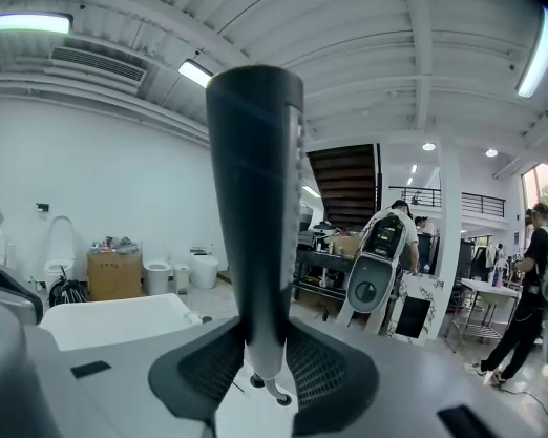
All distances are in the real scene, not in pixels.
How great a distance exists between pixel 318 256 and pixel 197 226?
8.292 ft

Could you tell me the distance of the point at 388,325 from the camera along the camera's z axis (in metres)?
1.480

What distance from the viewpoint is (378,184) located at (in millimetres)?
3422

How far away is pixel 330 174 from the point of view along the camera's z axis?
385.3 centimetres

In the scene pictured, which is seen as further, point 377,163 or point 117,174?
point 377,163

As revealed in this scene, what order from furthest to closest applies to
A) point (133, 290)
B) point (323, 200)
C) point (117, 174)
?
point (323, 200) → point (117, 174) → point (133, 290)

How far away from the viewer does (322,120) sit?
8.923 feet

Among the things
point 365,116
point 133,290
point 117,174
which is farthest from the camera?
point 365,116

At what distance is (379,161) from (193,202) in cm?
419.3

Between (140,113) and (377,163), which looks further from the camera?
(377,163)

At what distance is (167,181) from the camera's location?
2.658 meters

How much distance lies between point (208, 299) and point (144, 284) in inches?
43.69

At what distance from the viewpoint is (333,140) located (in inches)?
111.87

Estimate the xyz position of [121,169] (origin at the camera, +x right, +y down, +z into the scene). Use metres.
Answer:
(-2.553, -0.909, 1.977)

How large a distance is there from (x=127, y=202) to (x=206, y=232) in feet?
5.655

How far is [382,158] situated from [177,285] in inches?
171.95

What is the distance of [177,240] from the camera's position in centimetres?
284.6

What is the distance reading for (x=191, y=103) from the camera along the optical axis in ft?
7.785

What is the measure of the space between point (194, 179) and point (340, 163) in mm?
3303

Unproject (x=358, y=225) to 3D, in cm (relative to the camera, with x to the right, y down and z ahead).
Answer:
(234.0, 14.4, 416.2)

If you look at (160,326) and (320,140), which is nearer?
(160,326)

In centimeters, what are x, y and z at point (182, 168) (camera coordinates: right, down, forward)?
(-184.0, -105.9, 288.0)

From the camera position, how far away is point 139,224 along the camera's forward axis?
2.253 m
